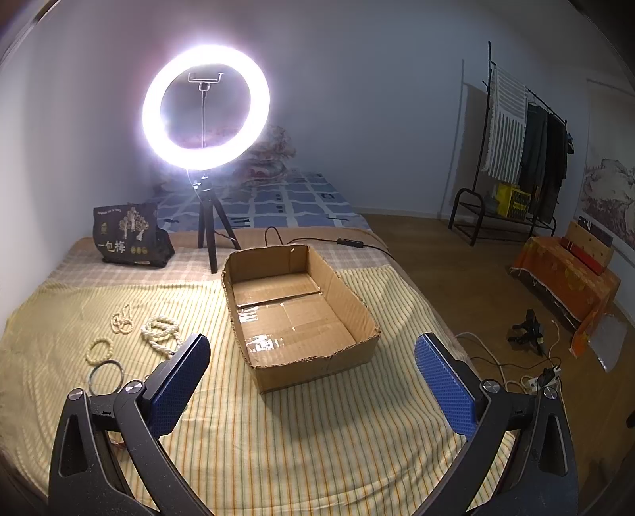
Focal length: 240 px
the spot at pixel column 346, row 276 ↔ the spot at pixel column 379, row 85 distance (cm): 163.5
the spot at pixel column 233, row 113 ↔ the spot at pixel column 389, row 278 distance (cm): 45.6
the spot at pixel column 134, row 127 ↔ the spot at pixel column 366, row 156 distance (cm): 153.4
